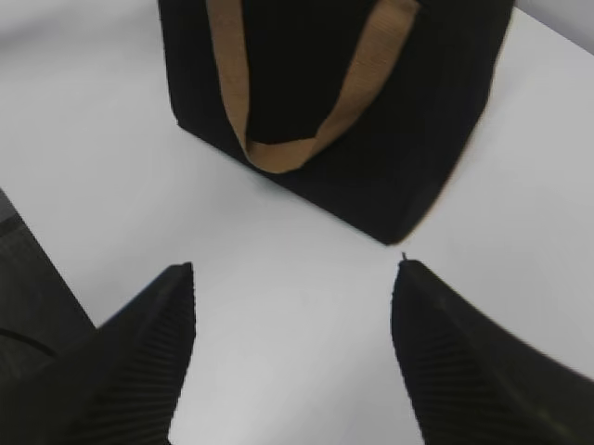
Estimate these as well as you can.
### how much left or right till im lined up with the bag at (x=371, y=167)
A. left: 61 mm
B. right: 61 mm
B. right: 61 mm

